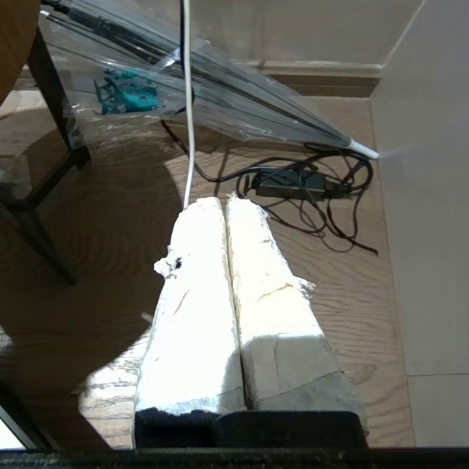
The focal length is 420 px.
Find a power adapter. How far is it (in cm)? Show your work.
Pixel: (281, 184)
Opposite edges: (252, 181), (349, 188)
Size in pixels = √((349 - 252)² + (188 - 181)²) = 97 px
True size ≈ 13.2 cm
Depth = focal length · true size / size in pixels = 420 · 13.2 / 97 = 57.2 cm
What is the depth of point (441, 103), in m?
0.415
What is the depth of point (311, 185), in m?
0.565
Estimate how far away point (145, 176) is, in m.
0.596
